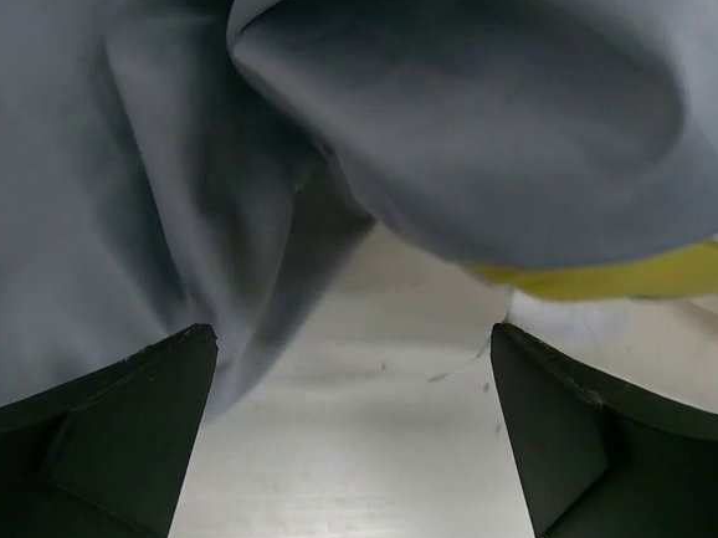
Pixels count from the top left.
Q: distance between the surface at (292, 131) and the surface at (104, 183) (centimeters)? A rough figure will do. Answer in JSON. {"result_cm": 9}
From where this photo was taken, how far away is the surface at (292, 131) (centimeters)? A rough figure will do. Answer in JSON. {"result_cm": 23}
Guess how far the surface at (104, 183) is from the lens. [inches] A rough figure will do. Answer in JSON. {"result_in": 8}
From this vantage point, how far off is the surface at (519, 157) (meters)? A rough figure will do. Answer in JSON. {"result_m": 0.13}
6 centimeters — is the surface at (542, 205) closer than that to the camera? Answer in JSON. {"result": false}
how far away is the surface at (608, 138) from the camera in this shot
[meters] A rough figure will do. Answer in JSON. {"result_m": 0.12}
